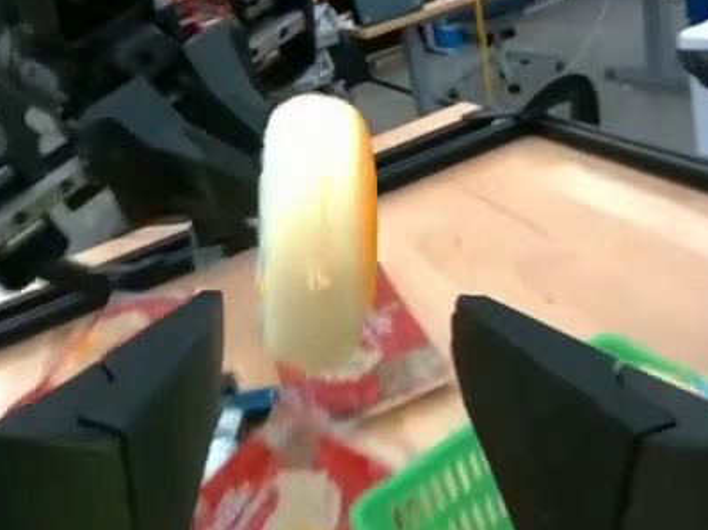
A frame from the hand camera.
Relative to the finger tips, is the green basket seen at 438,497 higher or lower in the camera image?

lower

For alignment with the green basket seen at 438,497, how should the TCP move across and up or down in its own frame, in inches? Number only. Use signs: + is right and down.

[2.2, 5.6]

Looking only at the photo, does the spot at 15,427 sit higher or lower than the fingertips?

lower

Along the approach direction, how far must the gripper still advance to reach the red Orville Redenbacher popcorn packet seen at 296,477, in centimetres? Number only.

14.6

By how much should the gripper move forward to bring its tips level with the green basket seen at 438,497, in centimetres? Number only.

9.1

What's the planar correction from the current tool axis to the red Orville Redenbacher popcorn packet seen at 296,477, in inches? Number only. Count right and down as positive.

[-0.1, 7.4]

